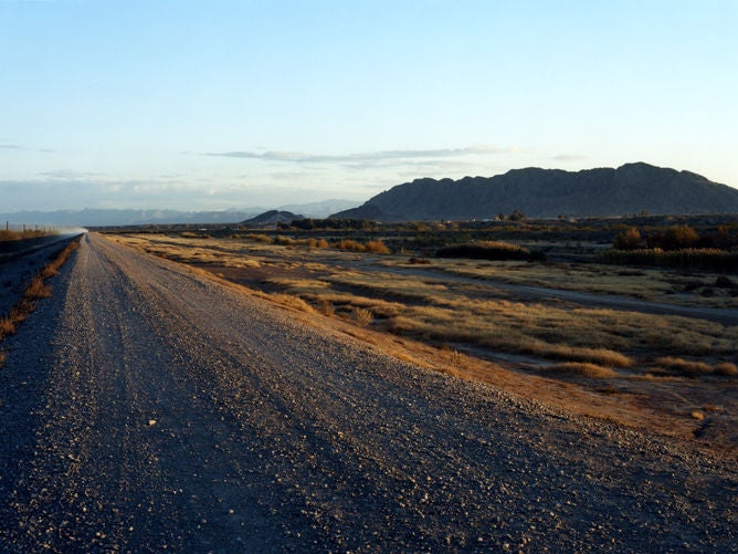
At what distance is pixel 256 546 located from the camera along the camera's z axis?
5.24 meters

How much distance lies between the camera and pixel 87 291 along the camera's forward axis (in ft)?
74.5

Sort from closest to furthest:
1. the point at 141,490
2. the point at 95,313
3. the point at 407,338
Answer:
the point at 141,490, the point at 95,313, the point at 407,338

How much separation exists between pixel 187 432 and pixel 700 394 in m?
11.9

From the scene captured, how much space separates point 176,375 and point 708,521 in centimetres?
813

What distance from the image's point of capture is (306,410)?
354 inches

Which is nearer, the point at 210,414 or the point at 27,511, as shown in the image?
the point at 27,511

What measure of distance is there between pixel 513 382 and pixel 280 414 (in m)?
7.57

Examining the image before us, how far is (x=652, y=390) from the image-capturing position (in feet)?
48.5

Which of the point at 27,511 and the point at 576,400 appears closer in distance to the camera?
the point at 27,511

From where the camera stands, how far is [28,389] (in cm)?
989

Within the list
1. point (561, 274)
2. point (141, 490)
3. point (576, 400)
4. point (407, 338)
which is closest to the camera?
point (141, 490)

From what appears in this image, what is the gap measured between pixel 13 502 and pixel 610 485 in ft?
19.6

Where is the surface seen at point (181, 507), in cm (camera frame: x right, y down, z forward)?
(-174, 214, 593)

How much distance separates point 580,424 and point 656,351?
1227cm

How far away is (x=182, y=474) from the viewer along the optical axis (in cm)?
666

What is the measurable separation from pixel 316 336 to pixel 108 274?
57.0ft

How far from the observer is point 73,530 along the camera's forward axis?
5.48 meters

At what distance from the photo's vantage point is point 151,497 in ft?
20.1

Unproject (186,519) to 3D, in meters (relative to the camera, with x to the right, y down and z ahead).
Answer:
(-1.64, 2.17, 5.70)

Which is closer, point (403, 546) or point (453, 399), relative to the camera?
point (403, 546)

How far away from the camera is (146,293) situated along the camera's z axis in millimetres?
22359

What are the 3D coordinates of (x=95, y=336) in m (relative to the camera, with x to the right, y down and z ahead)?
(-6.07, 1.33, 14.16)
